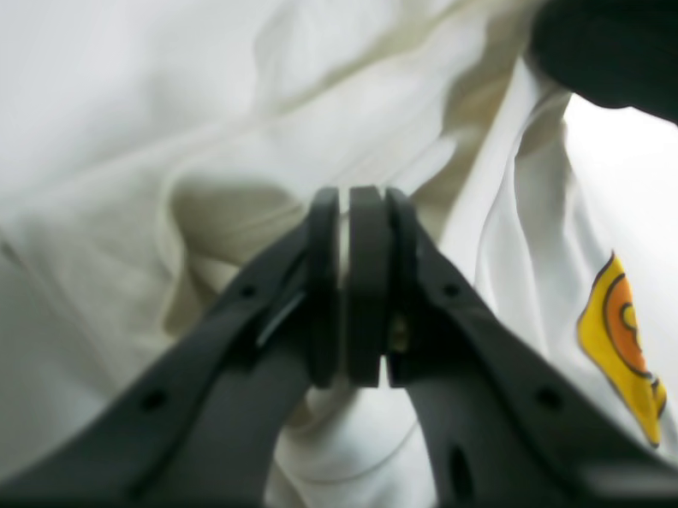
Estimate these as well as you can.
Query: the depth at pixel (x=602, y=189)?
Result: 28.7cm
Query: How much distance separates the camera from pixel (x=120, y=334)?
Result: 13.8cm
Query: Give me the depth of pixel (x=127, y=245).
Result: 14.1cm
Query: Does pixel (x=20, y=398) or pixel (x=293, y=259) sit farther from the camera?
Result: pixel (x=20, y=398)
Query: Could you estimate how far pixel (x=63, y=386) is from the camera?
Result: 14.1cm
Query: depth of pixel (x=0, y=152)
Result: 14.8cm
